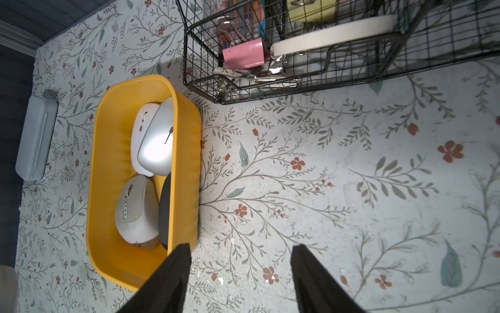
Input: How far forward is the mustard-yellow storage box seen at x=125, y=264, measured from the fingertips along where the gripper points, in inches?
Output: 3.9
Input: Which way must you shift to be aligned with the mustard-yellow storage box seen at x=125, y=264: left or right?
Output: left
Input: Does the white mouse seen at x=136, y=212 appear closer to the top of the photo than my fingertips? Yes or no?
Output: Yes
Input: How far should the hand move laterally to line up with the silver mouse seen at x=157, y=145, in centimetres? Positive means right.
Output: -12.3
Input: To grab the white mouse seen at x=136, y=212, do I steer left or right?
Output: left
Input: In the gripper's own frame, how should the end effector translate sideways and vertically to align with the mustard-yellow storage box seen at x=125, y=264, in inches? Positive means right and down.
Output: -6.8, 6.5
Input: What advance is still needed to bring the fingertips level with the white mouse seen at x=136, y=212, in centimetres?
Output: 13.3
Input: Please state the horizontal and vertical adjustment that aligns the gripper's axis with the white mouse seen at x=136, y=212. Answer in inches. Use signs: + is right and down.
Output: -6.3, 4.0
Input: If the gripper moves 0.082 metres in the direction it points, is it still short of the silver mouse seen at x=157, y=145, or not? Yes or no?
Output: Yes
